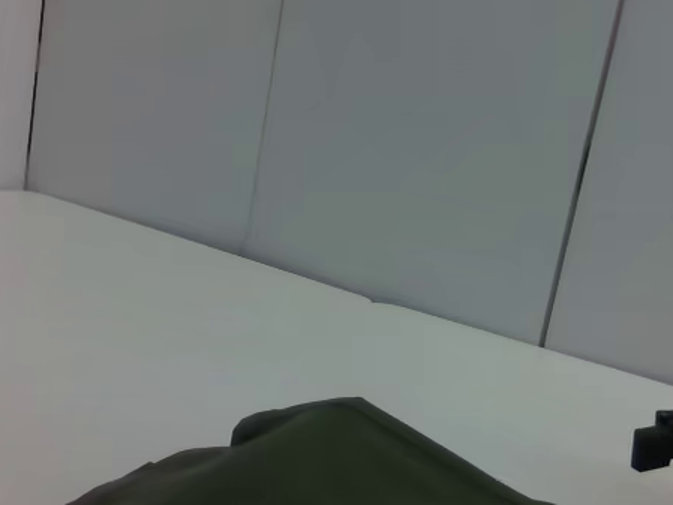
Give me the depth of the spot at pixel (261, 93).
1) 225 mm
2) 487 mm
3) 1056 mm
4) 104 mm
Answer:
3
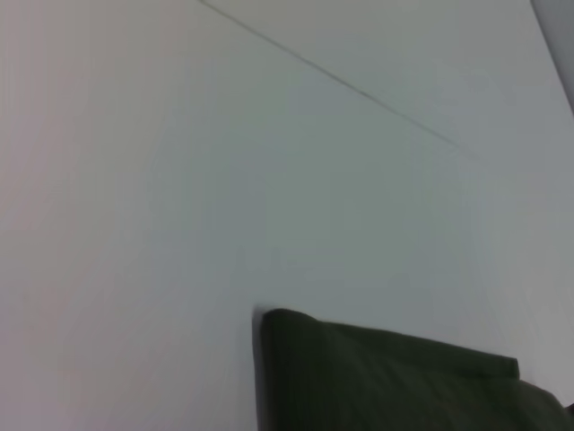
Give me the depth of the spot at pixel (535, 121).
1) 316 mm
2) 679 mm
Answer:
2
